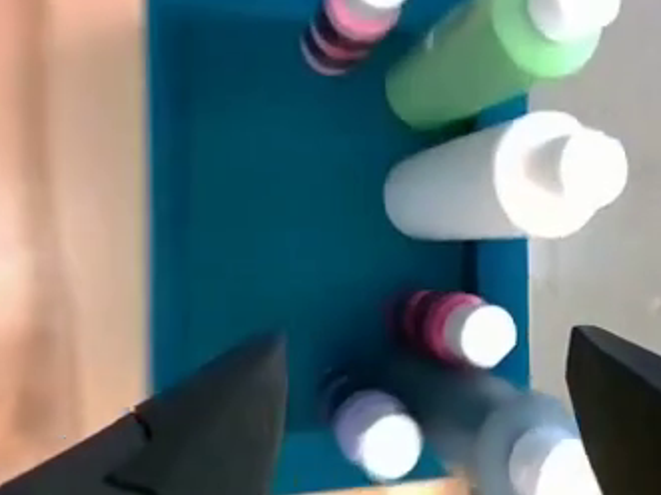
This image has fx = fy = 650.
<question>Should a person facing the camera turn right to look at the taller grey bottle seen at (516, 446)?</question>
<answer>no</answer>
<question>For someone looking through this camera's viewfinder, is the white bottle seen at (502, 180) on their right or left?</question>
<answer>right</answer>
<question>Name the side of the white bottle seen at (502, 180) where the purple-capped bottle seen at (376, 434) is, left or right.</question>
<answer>left</answer>
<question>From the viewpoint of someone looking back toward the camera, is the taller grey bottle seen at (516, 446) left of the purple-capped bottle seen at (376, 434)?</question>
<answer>yes</answer>
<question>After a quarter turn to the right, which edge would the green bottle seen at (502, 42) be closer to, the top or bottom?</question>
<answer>bottom</answer>
